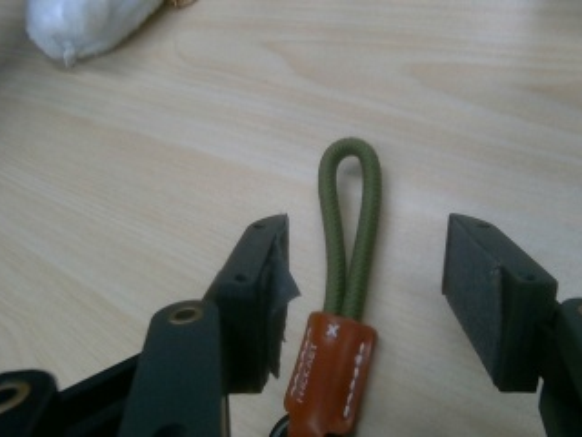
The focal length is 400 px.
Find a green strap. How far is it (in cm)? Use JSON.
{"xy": [348, 286], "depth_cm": 13.9}
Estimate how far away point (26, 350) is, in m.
0.197
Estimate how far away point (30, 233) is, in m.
0.234
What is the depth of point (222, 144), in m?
0.203
